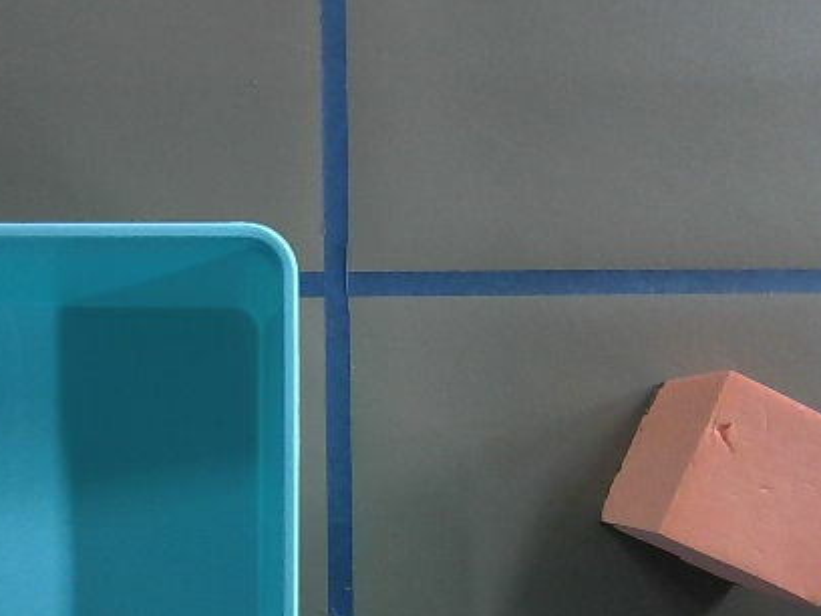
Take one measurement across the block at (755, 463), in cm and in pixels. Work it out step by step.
True span ≈ 6.4 cm
Edges: (707, 568), (787, 396)
Span in the image = √((787 − 707)² + (568 − 396)²) = 190 px
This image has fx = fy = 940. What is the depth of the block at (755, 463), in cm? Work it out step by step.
Depth = focal length × true span ÷ span in the image = 940 × 6.4 ÷ 190 = 31.7 cm
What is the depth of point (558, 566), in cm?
37.5
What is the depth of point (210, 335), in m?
0.368
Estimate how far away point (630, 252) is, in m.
0.375
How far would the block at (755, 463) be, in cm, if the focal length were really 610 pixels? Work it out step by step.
Depth = focal length × true span ÷ span in the image = 610 × 6.4 ÷ 190 = 20.5 cm
